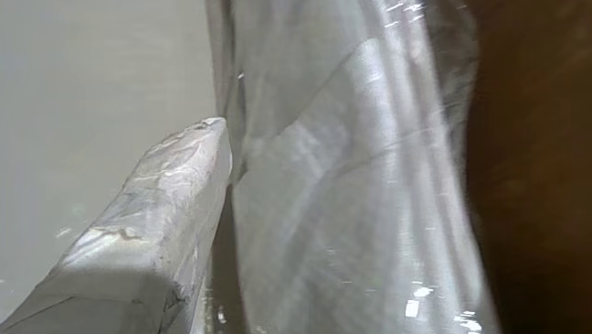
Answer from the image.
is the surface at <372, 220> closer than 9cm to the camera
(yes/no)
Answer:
No.
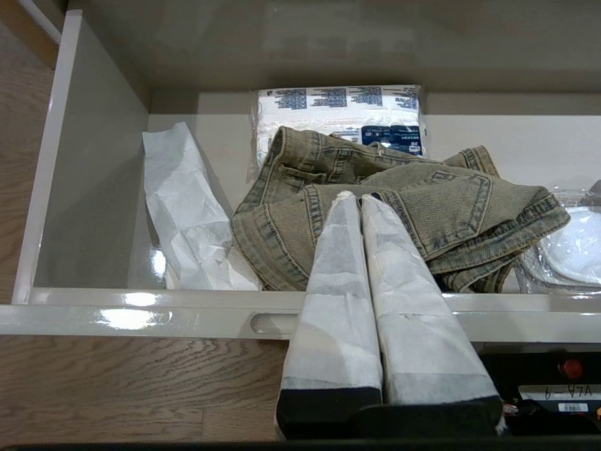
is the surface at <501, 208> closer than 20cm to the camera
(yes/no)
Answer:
No.
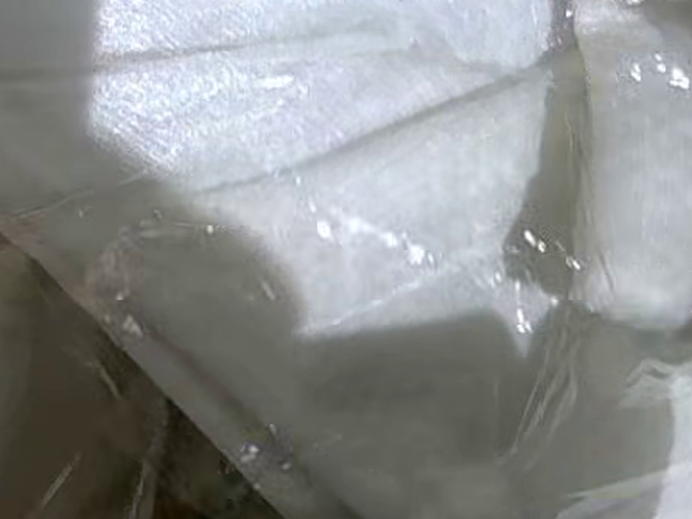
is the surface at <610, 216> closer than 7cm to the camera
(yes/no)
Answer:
No.
